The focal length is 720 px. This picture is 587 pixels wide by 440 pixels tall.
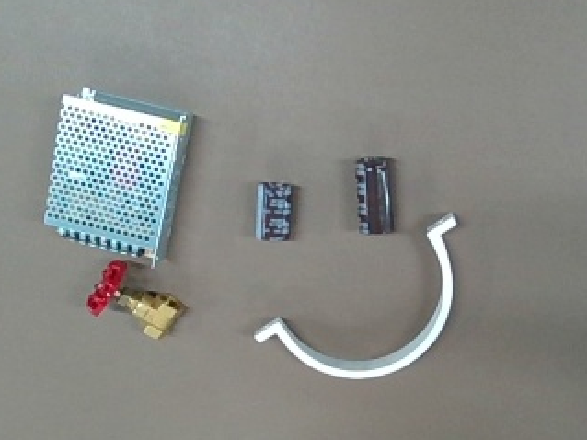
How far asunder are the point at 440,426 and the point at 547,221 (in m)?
0.21

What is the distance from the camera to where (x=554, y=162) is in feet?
1.92

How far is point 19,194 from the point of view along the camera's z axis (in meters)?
0.65

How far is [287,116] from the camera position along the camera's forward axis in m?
0.61

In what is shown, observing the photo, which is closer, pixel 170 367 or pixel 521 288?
pixel 521 288

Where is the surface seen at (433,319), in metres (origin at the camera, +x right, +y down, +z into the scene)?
(0.120, 0.085, 0.601)

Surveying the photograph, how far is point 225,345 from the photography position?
64.6cm

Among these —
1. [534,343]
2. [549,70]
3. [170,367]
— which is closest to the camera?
[549,70]

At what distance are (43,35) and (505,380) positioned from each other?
1.633 ft

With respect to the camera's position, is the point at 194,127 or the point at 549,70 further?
the point at 194,127

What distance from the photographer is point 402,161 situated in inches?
23.64

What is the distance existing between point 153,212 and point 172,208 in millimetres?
24

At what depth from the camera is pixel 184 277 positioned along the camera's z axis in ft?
2.10

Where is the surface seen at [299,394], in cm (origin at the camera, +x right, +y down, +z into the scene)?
(0.5, 16.0, 64.6)

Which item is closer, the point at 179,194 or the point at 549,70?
the point at 549,70

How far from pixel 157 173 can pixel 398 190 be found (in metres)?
0.20

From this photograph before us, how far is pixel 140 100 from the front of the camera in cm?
61.8

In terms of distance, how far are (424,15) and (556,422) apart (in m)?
0.37

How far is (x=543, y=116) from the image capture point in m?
0.58

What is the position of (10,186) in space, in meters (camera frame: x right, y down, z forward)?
(-0.249, -0.029, 0.644)

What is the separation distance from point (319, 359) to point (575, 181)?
0.27 m

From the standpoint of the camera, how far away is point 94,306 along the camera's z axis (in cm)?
61.3

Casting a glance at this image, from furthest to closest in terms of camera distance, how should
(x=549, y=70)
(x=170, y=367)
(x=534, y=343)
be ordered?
1. (x=170, y=367)
2. (x=534, y=343)
3. (x=549, y=70)
